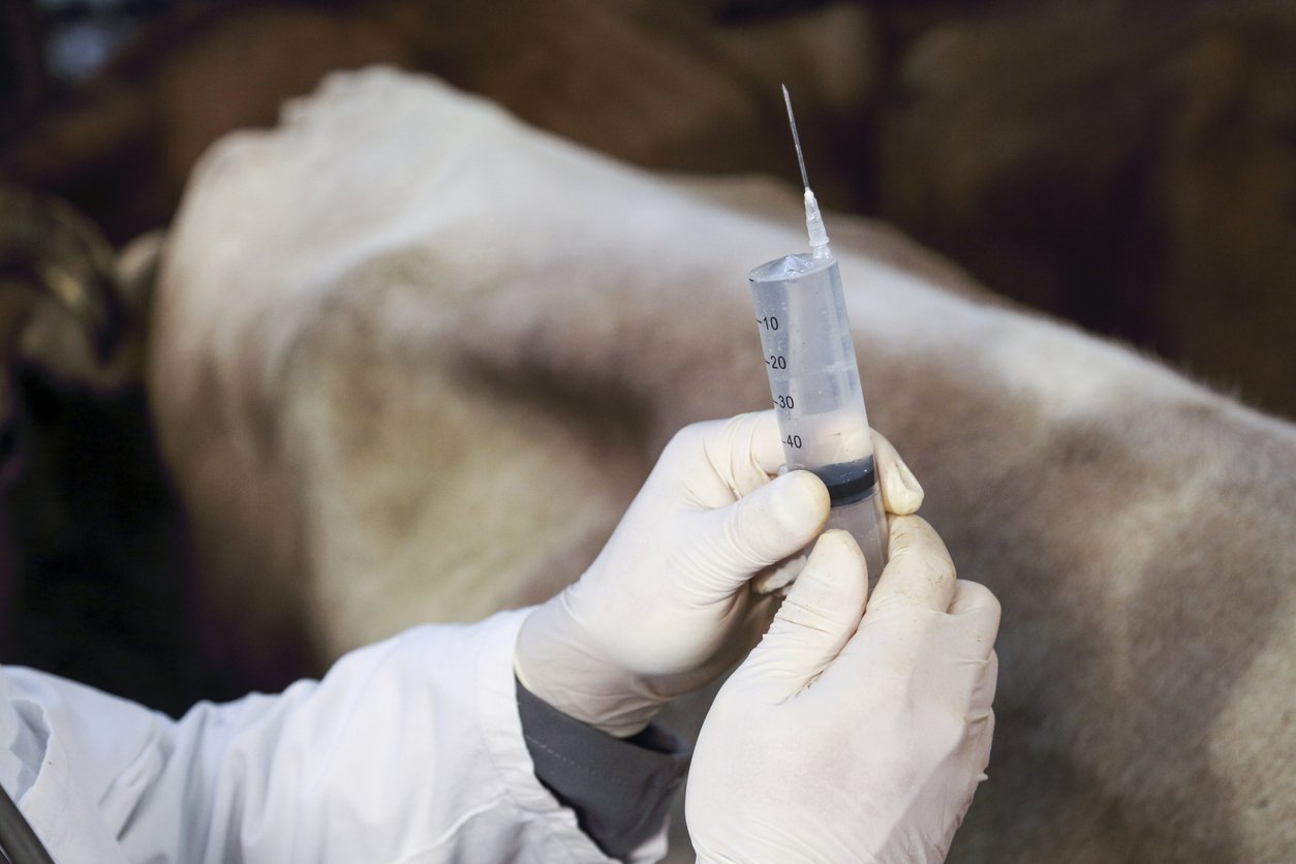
What does the syringe measure across (millimeters)? Return JSON. -> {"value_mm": 28}
I need the actual distance from the white latex glove near (682, 574) to the syringe near (818, 378), not the on-screen one. In millimeters, please. Return JSON. -> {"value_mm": 94}
Give the depth of the white latex glove near (682, 574) relative to the camera. In millimeters, please. Return JSON. -> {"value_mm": 547}
